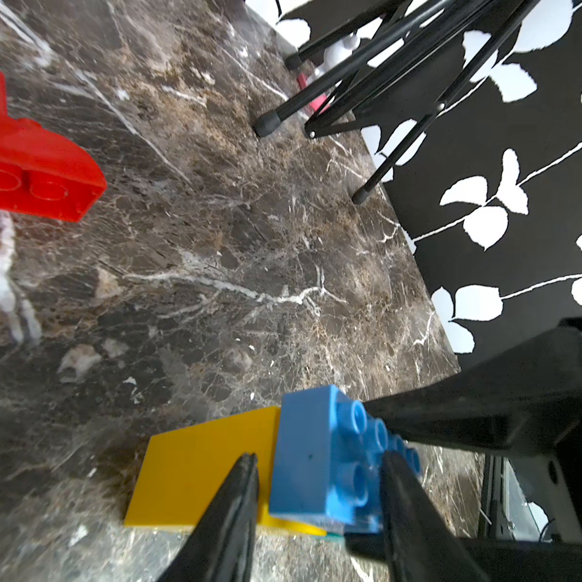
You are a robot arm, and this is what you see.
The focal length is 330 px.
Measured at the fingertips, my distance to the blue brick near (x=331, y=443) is 16 millimetres.
